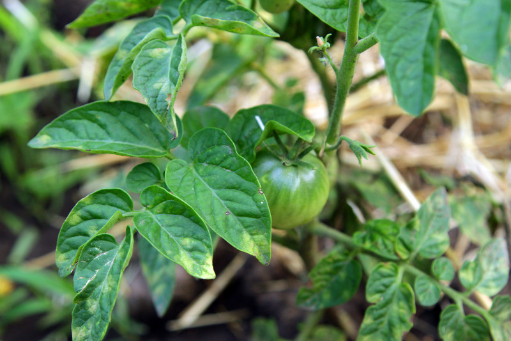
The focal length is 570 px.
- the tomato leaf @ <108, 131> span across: 3.3 centimeters
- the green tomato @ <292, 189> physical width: 5.4 centimeters
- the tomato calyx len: 3.5 centimeters
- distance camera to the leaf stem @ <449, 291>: 39.8 centimeters
